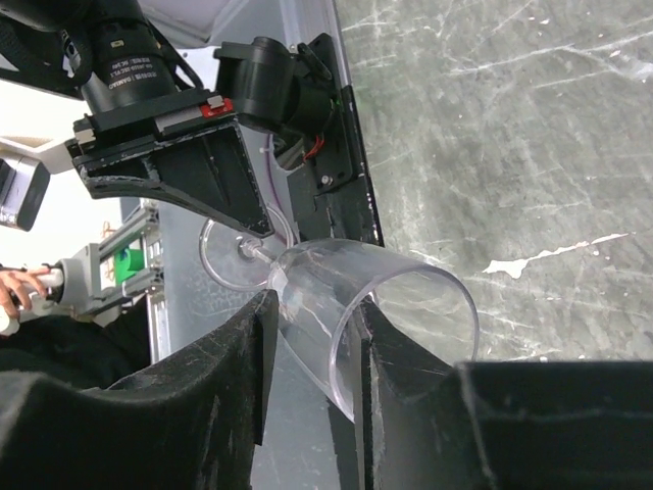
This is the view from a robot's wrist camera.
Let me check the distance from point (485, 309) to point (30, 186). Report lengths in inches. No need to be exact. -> about 14 inches
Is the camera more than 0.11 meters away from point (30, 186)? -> yes
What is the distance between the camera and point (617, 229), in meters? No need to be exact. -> about 0.33 meters
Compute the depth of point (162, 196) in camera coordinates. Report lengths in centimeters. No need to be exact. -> about 29 centimeters
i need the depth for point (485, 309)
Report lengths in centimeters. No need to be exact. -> about 40 centimeters
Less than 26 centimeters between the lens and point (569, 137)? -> no
